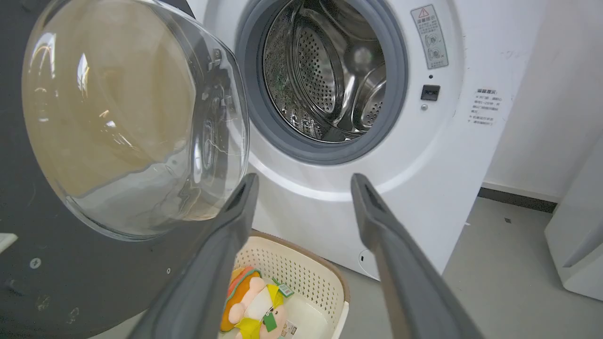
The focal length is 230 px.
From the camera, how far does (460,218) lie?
15.01 inches

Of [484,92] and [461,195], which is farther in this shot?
[461,195]

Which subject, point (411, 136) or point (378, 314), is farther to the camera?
point (378, 314)

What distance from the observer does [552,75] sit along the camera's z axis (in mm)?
583

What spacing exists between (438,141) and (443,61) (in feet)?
0.37

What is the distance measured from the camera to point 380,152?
41.3cm

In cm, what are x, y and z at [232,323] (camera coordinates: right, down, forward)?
(-13.7, 31.3, 45.5)

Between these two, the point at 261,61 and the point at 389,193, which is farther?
the point at 261,61

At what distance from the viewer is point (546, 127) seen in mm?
639

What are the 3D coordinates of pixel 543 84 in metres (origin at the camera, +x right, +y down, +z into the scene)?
(0.661, -0.224, 0.601)

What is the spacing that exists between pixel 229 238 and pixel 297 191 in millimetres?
465

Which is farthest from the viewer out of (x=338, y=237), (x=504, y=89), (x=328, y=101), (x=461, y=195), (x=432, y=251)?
(x=328, y=101)

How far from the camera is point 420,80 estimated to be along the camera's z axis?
0.33m

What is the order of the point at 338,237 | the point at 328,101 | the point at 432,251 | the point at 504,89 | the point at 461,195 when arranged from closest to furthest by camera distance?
the point at 504,89 < the point at 461,195 < the point at 432,251 < the point at 338,237 < the point at 328,101

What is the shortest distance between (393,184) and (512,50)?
244 mm

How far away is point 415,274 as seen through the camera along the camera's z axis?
0.06 m

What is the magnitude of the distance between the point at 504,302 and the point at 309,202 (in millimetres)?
516

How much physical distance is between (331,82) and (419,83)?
476 mm

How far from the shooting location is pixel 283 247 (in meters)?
0.53

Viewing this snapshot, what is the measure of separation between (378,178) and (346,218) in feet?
0.40

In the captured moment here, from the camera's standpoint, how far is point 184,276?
0.206ft

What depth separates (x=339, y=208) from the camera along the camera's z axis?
1.641 ft

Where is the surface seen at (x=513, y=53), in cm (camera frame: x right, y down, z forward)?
(24.2, -13.0, 25.4)
